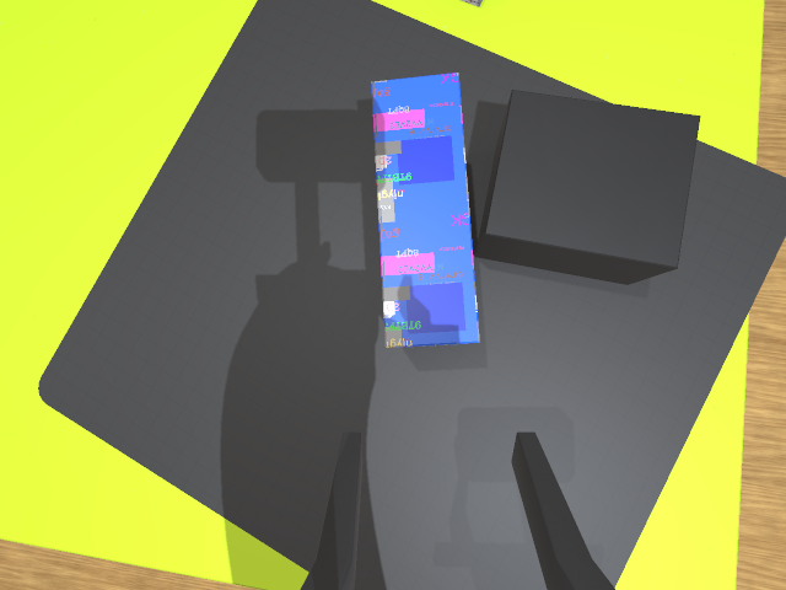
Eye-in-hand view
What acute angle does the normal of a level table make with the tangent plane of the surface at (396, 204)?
90°
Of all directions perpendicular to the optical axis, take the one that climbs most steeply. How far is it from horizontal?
9°
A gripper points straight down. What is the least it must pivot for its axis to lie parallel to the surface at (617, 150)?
90°
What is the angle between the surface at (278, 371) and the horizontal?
0°
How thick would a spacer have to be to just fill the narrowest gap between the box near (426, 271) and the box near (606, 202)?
1.1 cm
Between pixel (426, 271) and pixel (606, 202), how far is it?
12.0 cm
